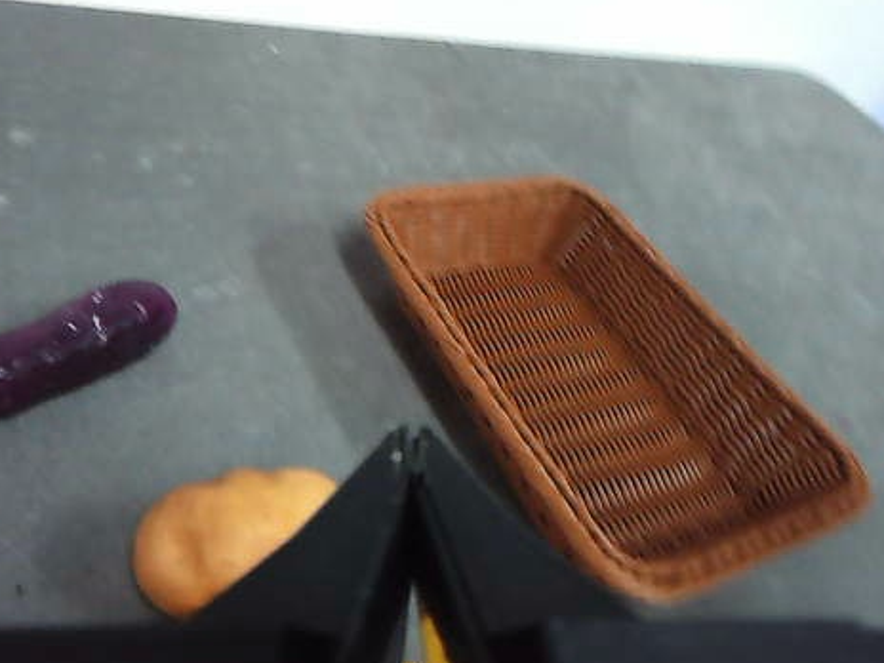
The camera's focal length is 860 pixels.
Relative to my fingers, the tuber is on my left.
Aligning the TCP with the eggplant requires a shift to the left.
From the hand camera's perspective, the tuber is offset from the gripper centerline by 14cm down.
